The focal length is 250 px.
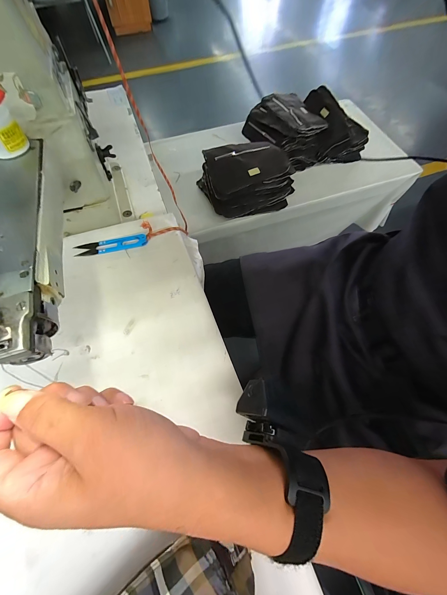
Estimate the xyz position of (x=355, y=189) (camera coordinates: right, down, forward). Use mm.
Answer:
(400, -328, 758)

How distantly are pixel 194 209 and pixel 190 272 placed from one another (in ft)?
1.51

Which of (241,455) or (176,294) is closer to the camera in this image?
(241,455)

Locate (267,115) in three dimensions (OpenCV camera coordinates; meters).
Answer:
(0.128, -0.534, 0.734)

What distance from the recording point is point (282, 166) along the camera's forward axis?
25.55 inches

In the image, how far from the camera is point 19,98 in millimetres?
251

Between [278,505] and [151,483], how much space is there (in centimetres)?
7.9

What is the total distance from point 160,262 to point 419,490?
352mm

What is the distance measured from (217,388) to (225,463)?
4.95 inches

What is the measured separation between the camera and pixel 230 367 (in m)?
0.29

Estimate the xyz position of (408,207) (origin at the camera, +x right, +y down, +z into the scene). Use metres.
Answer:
(0.745, -0.363, 1.008)

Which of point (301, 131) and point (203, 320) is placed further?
point (301, 131)

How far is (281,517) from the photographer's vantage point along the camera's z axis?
14.5cm

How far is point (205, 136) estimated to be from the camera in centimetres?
88.4

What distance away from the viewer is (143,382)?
279mm

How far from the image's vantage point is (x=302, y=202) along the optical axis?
731 mm

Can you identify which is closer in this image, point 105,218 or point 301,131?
point 105,218

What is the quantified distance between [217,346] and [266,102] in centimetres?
80.7

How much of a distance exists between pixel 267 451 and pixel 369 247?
1.374 ft

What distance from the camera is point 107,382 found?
27.9cm

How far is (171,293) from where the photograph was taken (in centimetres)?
33.3

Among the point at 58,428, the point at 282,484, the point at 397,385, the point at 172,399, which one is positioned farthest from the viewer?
the point at 397,385

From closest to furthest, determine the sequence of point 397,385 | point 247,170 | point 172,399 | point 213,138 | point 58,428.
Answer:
point 58,428
point 172,399
point 397,385
point 247,170
point 213,138
